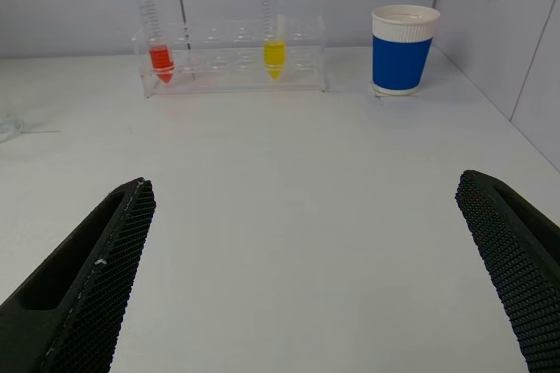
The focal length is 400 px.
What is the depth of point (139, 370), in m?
0.227
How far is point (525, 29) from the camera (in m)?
0.407
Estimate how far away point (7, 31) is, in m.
0.652
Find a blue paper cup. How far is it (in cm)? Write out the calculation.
Location: (404, 23)
Endpoints: (405, 5), (405, 94)
Size in pixels = 94 - 5 = 89 px
True size ≈ 10.7 cm
Distance = focal length * true size / size in pixels = 400 * 10.7 / 89 = 48.1 cm
